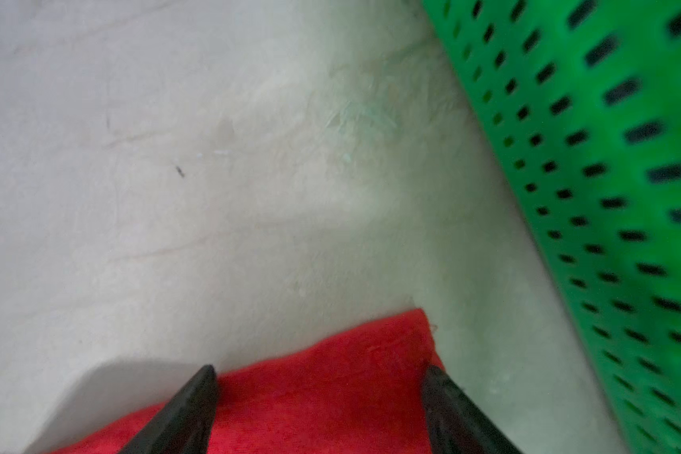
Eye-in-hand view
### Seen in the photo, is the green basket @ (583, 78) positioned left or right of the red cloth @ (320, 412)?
right

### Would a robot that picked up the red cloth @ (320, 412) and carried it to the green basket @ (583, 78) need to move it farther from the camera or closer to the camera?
closer

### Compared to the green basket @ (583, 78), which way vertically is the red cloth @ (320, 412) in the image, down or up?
down

